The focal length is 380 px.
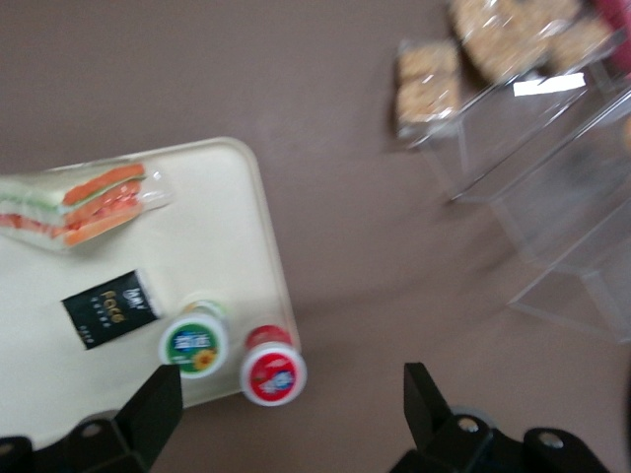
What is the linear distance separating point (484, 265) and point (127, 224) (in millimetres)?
410

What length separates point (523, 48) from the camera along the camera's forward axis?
16.14 inches

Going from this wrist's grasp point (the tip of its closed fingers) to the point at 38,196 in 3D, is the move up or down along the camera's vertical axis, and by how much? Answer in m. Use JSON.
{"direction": "up", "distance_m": 0.085}

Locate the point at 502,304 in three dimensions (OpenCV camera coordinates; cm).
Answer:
(22.8, 8.5, 47.2)

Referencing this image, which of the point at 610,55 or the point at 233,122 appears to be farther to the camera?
the point at 610,55

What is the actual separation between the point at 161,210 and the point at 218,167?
7.4cm

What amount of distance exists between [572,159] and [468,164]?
0.471ft

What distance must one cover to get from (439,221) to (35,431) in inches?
19.16

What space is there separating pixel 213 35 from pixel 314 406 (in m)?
0.42

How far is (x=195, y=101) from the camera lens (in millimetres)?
396

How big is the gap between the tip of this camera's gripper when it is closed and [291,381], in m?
0.20

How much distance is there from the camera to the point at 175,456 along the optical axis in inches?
16.21

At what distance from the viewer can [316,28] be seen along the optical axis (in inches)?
16.30

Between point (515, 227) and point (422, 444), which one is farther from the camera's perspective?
point (515, 227)

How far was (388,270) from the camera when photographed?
444 mm

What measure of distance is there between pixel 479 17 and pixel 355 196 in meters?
0.24

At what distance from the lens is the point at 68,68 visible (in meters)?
0.37

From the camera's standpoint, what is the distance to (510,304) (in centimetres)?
47.4

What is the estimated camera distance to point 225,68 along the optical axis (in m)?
0.40

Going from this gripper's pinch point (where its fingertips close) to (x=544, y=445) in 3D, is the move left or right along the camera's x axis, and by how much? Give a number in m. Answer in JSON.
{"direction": "right", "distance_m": 0.061}

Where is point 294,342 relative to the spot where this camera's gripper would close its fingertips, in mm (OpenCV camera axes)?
(-19, 65, 271)

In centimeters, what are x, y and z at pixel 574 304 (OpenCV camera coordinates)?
(33.1, 8.7, 49.0)

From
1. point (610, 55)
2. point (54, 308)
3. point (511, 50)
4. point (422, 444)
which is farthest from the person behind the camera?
point (610, 55)

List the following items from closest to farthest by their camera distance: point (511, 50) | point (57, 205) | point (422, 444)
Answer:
point (422, 444), point (57, 205), point (511, 50)

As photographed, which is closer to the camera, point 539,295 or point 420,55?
point 420,55

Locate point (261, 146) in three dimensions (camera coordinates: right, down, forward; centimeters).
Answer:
(-6.3, -9.8, 41.1)

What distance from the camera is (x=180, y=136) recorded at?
396 mm
